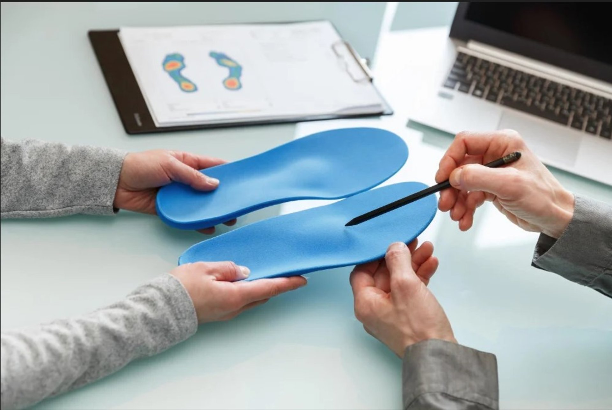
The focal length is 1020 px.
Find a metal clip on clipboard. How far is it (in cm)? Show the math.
Position in the image: (352, 57)
Edges: (336, 41), (370, 82)
Size in the image = sqrt((370 - 336)**2 + (82 - 41)**2) = 53 px
Physical size ~ 6.5 cm
Distance = focal length * physical size / size in the image = 1020 * 6.5 / 53 = 125.1 cm
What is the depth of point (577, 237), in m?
0.943
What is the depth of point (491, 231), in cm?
106.1
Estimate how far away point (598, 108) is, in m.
1.207
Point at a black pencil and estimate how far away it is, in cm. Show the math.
Position in the image: (425, 193)
Edges: (344, 226), (520, 154)
Size in the image = sqrt((520 - 344)**2 + (226 - 154)**2) = 190 px
Physical size ~ 17.9 cm
Distance = focal length * physical size / size in the image = 1020 * 17.9 / 190 = 96.1 cm
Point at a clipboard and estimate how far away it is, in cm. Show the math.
Position in the image: (139, 105)
Edges: (107, 85), (389, 105)
Size in the image = sqrt((389 - 107)**2 + (105 - 85)**2) = 283 px
Physical size ~ 31.8 cm
Distance = focal length * physical size / size in the image = 1020 * 31.8 / 283 = 114.6 cm
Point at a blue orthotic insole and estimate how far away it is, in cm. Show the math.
Position in the image: (320, 235)
Edges: (178, 263), (436, 208)
Size in the image = sqrt((436 - 178)**2 + (263 - 208)**2) = 264 px
Physical size ~ 24.8 cm
Distance = focal length * physical size / size in the image = 1020 * 24.8 / 264 = 95.8 cm
